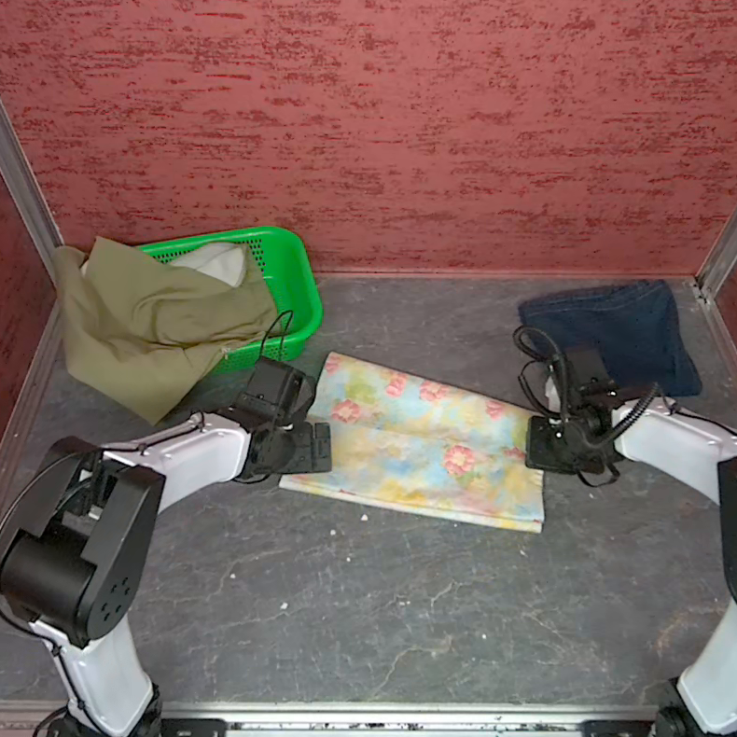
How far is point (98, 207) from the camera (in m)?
1.160
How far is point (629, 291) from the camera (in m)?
1.136
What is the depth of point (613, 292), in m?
1.165
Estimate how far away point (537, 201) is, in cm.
114.0
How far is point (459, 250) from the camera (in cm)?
123.3
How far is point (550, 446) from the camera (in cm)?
88.2
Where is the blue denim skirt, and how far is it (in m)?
(644, 337), 1.110 m
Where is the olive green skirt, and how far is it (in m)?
(143, 329), 1.141 m
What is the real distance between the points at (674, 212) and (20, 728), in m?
1.216
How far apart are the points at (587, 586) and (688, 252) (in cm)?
67.4
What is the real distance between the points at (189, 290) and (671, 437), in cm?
81.0
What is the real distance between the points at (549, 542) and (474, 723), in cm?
25.4
